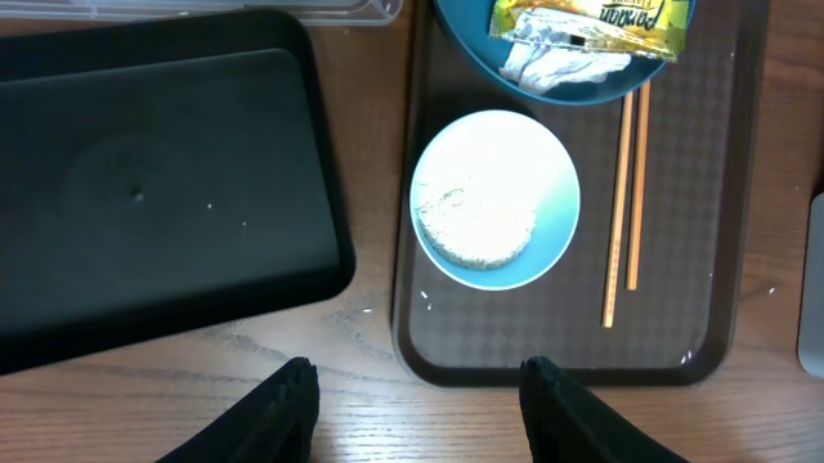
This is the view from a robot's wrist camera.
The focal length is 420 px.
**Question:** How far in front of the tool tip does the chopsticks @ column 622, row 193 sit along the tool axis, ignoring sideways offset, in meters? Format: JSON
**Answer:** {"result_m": 0.252}

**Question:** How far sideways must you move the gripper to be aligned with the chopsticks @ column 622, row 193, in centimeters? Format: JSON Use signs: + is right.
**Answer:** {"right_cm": 17.1}

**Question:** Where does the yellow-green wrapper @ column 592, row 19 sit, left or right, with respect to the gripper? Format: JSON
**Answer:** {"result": "right"}

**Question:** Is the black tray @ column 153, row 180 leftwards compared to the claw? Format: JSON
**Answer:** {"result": true}

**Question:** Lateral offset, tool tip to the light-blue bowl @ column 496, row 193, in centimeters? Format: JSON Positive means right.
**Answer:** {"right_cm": 6.1}

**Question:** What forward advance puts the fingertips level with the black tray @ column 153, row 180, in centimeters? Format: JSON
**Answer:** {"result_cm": 19.5}

